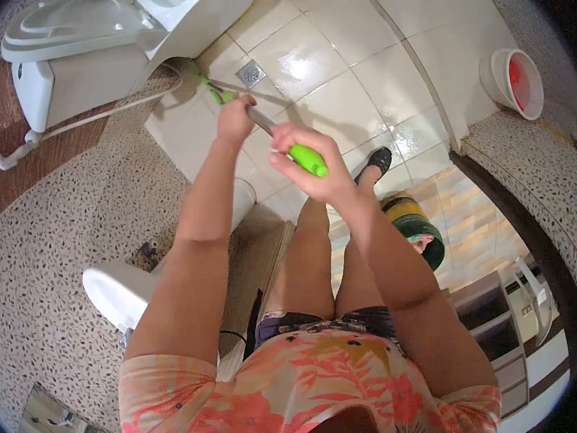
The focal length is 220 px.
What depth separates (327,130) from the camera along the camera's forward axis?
87.0 centimetres

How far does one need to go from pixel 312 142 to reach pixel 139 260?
83.6cm

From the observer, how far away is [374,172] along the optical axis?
889 mm

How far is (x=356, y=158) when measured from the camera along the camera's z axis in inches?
35.05

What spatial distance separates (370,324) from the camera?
0.152m

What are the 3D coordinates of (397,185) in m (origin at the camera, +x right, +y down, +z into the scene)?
(0.525, -0.147, 0.963)

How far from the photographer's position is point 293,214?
45.17 inches

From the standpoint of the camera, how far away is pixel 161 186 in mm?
976

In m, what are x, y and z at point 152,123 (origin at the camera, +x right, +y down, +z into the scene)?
(-0.737, -0.521, 0.973)

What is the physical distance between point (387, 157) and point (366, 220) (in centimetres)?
74.6

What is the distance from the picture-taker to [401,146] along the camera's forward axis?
0.843 meters

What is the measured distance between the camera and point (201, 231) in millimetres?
289

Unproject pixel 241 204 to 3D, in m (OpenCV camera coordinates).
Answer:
(-0.219, -0.058, 1.030)

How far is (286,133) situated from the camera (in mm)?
270
